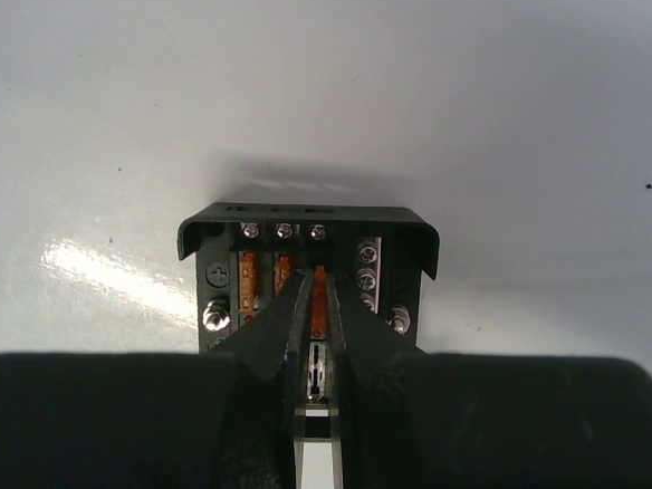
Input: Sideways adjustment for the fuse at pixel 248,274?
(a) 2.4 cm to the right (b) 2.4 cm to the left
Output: (b) 2.4 cm to the left
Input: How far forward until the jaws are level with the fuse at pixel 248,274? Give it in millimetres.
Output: 11 mm
